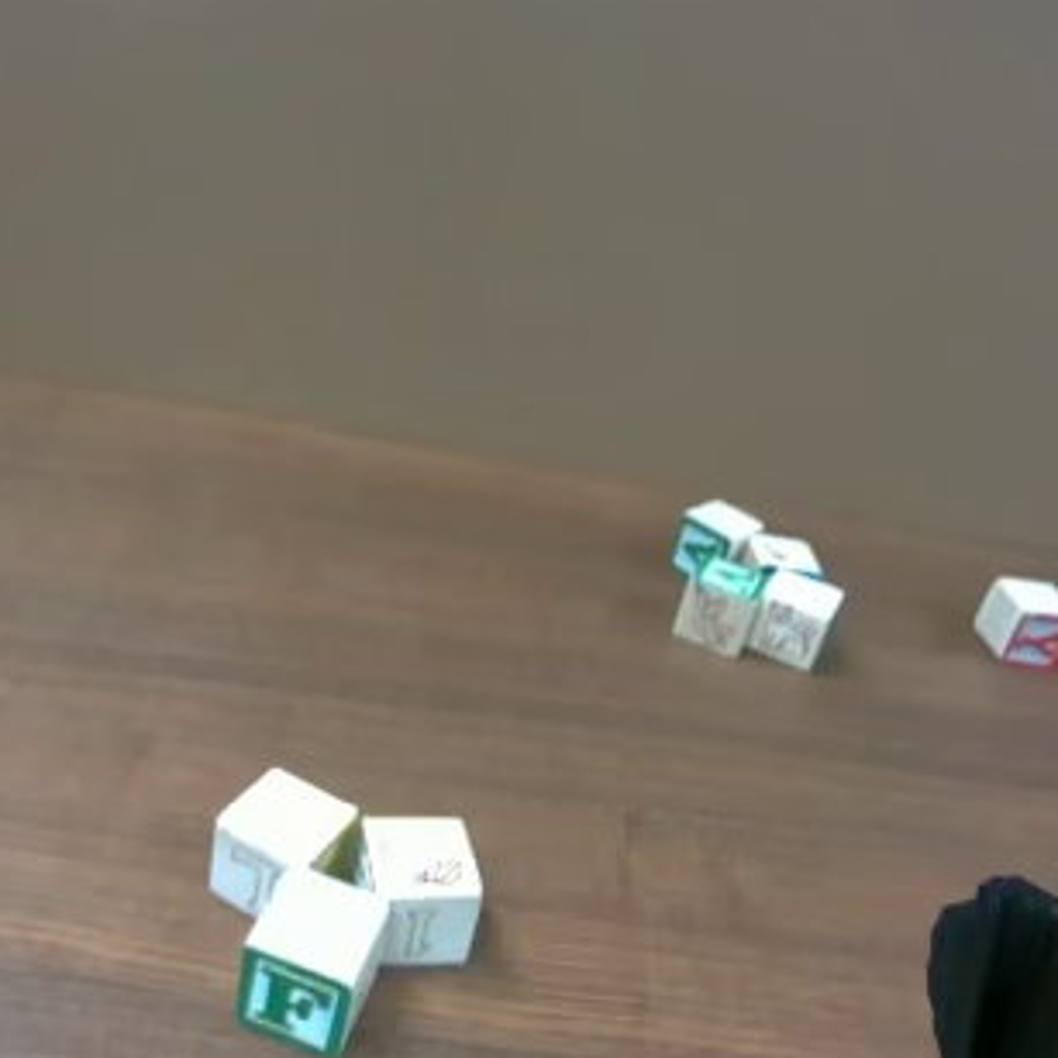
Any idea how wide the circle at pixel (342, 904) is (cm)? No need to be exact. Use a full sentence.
The circle at pixel (342, 904) measures 3 cm across.
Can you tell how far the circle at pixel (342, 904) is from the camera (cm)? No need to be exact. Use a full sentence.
Looking through the camera, the circle at pixel (342, 904) is about 29 cm away.
